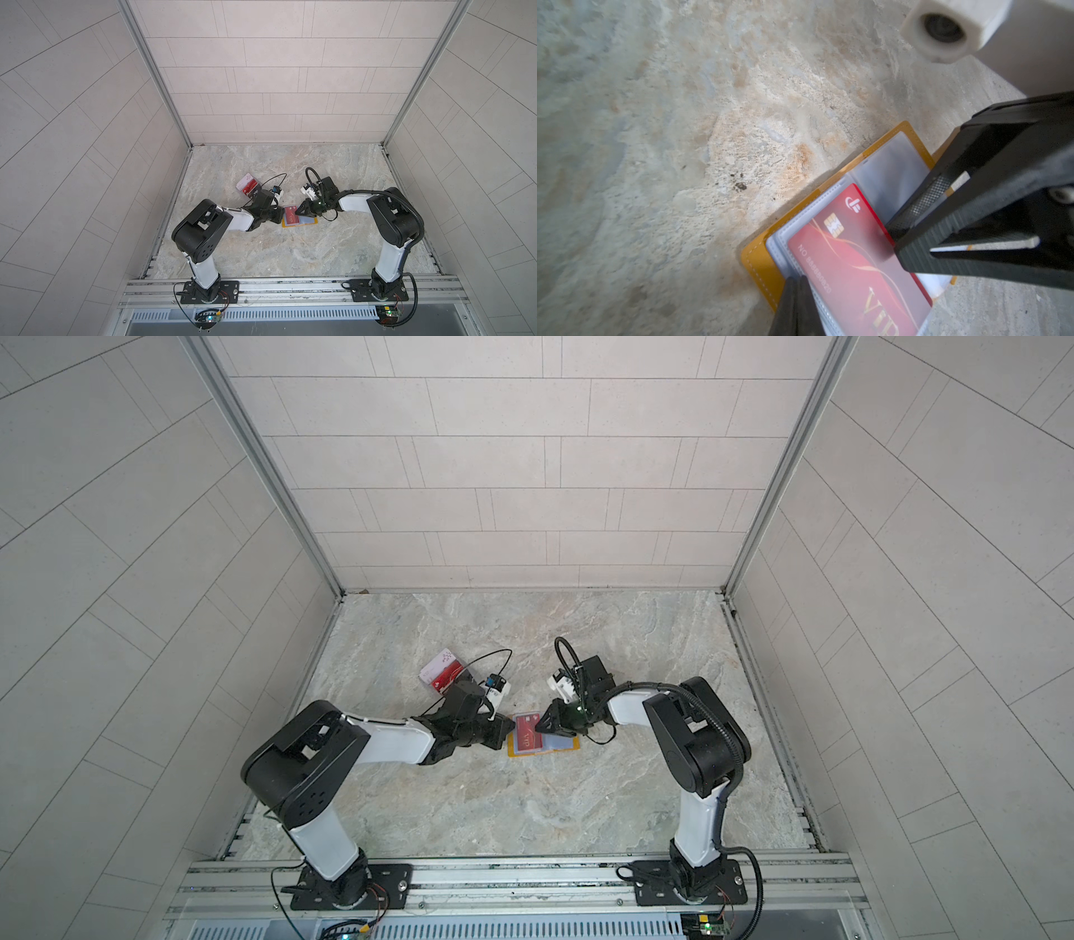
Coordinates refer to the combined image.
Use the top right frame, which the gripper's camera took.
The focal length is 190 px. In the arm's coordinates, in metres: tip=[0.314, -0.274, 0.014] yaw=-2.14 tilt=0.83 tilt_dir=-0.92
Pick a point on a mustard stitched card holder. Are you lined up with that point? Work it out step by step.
Mustard stitched card holder: at (761, 262)
Going straight down, the gripper lands at: (788, 284)
Gap right in the picture ≈ -0.017 m
Gap up in the picture ≈ 0.012 m
Picture right, in the arm's axes = (cos(yaw), sin(yaw)) = (cos(-2.14), sin(-2.14)) = (-0.539, -0.842)
Picture up, in the arm's axes = (-sin(yaw), cos(yaw)) = (0.842, -0.539)
Move = gap right · picture right + gap up · picture up = -0.017 · (-0.539, -0.842) + 0.012 · (0.842, -0.539) = (0.019, 0.008) m
Goal = tip + move = (0.314, -0.274) + (0.019, 0.008) = (0.333, -0.266) m
Length of the move = √(0.019² + 0.008²) = 0.021 m
Lined up (within 0.02 m)? 0.021 ≥ 0.02, so no
